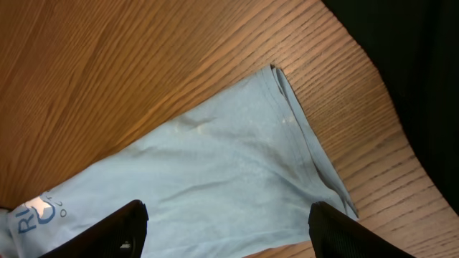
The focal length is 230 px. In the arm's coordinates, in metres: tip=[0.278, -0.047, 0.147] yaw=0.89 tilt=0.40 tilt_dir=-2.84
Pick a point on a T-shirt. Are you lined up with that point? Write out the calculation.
T-shirt: pixel (228, 172)
Spot straight below the gripper: (278, 134)
Gap right in the image ≈ -0.054 m
Gap up in the image ≈ -0.049 m
Image right, in the arm's axes = (cos(yaw), sin(yaw)) = (cos(0.89), sin(0.89)) = (0.629, 0.777)
Image up, in the arm's axes = (-sin(yaw), cos(yaw)) = (-0.777, 0.629)
Move = gap right × image right + gap up × image up = -0.054 × (0.629, 0.777) + (-0.049) × (-0.777, 0.629) = (0.004, -0.073) m
New position = tip + move = (0.278, -0.047) + (0.004, -0.073) = (0.282, -0.120) m
Distance to move = √(0.004² + (-0.073)²) = 0.073 m
Lined up (within 0.02 m)? 0.073 ≥ 0.02, so no
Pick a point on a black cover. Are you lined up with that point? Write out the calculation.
Black cover: pixel (404, 29)
Spot straight below the gripper: (278, 134)
Gap right in the image ≈ 0.094 m
Gap up in the image ≈ 0.093 m
Image right, in the arm's axes = (cos(yaw), sin(yaw)) = (cos(0.89), sin(0.89)) = (0.629, 0.777)
Image up, in the arm's axes = (-sin(yaw), cos(yaw)) = (-0.777, 0.629)
Move = gap right × image right + gap up × image up = 0.094 × (0.629, 0.777) + 0.093 × (-0.777, 0.629) = (-0.013, 0.132) m
New position = tip + move = (0.278, -0.047) + (-0.013, 0.132) = (0.265, 0.085) m
Distance to move = √((-0.013)² + 0.132²) = 0.133 m
Lined up (within 0.02 m)? 0.133 ≥ 0.02, so no
